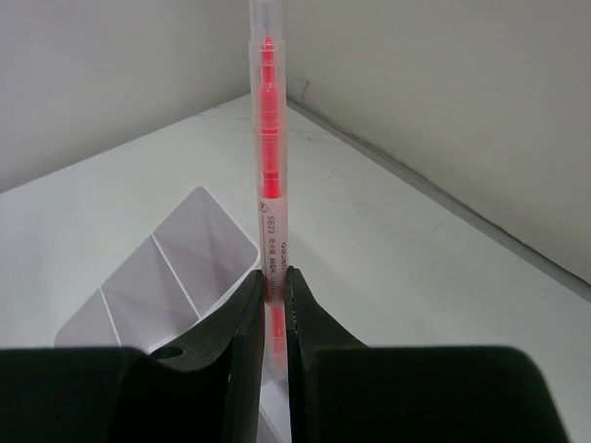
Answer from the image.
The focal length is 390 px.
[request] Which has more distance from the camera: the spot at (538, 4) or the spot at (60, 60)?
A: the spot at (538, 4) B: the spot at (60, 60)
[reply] B: the spot at (60, 60)
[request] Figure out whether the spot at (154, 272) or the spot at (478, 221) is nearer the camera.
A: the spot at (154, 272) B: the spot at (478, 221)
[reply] A: the spot at (154, 272)
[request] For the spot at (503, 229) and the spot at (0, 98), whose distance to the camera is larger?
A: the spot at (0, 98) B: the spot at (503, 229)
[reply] A: the spot at (0, 98)
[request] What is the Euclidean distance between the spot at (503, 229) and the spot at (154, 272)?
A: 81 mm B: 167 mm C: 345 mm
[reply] C: 345 mm
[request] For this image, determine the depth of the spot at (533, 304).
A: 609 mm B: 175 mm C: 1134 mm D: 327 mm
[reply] D: 327 mm
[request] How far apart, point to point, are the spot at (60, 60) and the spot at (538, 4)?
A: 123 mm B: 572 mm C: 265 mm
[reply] B: 572 mm
